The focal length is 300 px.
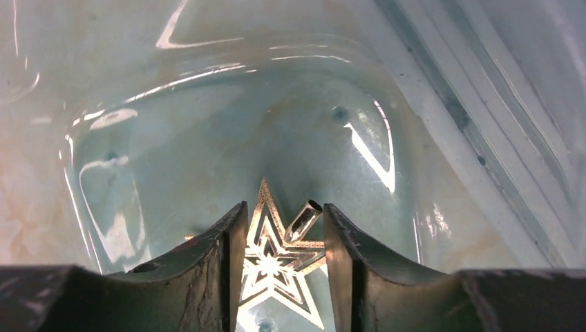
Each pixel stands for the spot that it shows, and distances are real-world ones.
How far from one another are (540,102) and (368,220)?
101 mm

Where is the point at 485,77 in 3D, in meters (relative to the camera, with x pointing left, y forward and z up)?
(-0.093, 0.142, 0.044)

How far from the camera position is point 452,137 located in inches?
5.91

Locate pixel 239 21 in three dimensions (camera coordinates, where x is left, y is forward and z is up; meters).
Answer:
(0.026, 0.146, 0.072)

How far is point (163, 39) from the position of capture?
0.494ft

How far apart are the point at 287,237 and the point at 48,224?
148mm

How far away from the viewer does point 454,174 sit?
15.4 centimetres

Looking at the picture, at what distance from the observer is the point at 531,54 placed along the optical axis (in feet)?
0.455

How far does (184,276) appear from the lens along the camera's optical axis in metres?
0.065

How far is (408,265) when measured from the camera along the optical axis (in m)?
0.076

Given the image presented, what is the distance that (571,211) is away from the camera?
0.154m

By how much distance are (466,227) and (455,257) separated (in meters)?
0.019

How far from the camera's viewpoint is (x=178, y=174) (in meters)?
0.167

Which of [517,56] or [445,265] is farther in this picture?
[445,265]

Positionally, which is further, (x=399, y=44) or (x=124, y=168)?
(x=124, y=168)

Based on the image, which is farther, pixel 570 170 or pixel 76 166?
pixel 76 166
